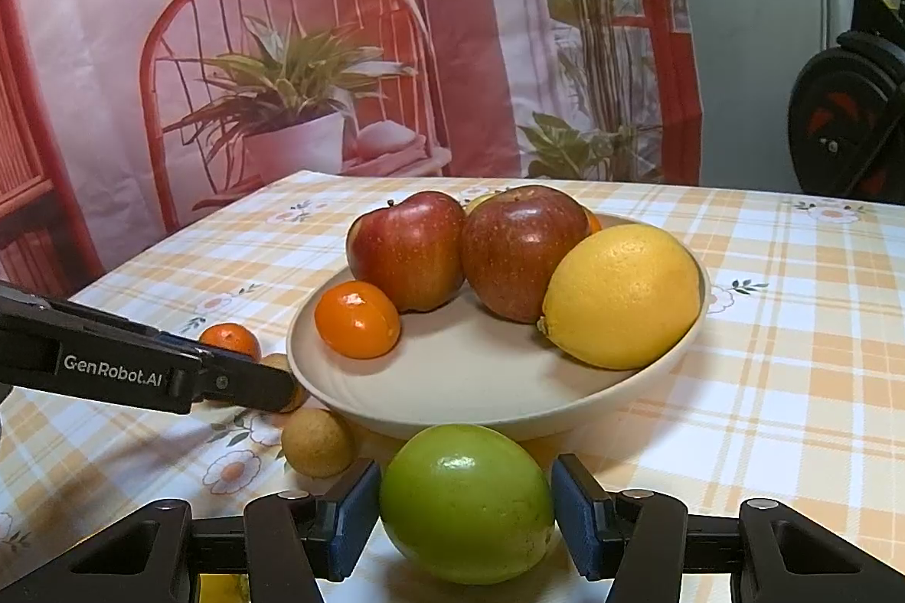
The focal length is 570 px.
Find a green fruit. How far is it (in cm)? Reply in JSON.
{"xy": [467, 503], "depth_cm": 12.2}
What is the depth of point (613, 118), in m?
0.897
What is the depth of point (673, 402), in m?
0.213
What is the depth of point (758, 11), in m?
1.181
